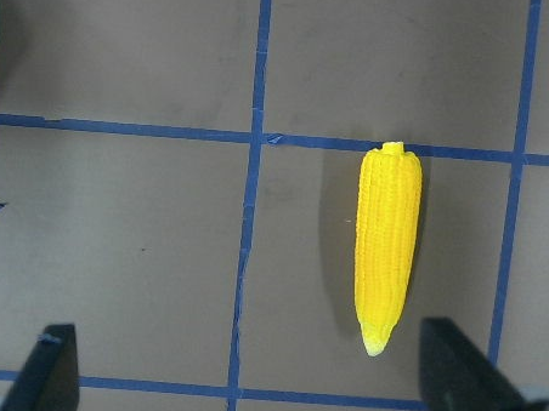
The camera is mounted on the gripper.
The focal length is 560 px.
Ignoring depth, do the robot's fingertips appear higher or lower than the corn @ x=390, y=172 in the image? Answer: lower
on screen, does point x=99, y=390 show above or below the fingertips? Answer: below
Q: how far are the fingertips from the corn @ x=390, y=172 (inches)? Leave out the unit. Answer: 13.0
